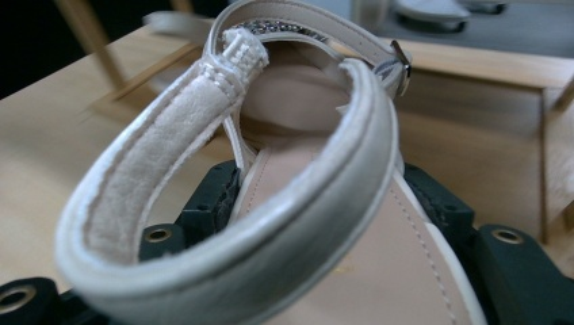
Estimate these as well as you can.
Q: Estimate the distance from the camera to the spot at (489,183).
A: About 22 centimetres
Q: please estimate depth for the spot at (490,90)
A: About 29 centimetres
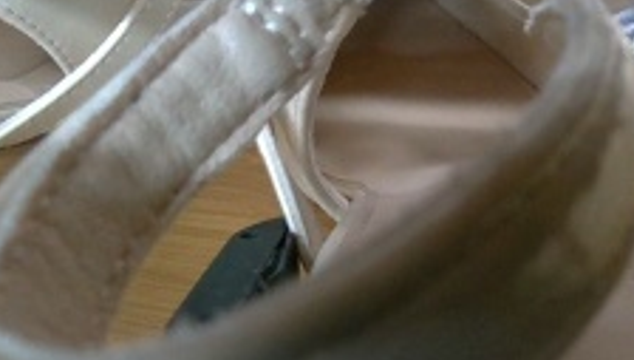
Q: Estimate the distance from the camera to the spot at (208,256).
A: About 17 centimetres
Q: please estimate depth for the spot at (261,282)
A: About 9 centimetres
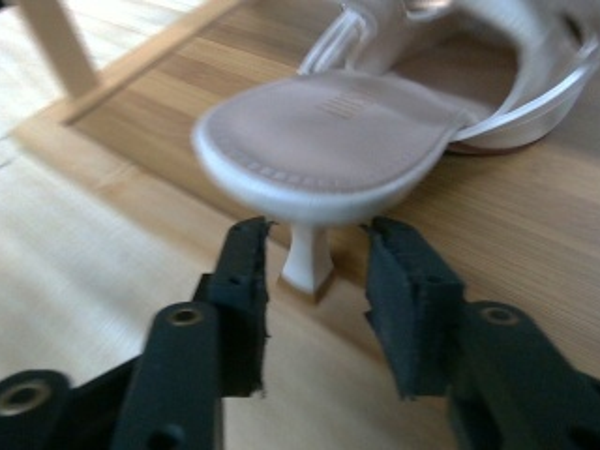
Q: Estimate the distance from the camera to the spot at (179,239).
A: About 16 centimetres
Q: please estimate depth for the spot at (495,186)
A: About 17 centimetres
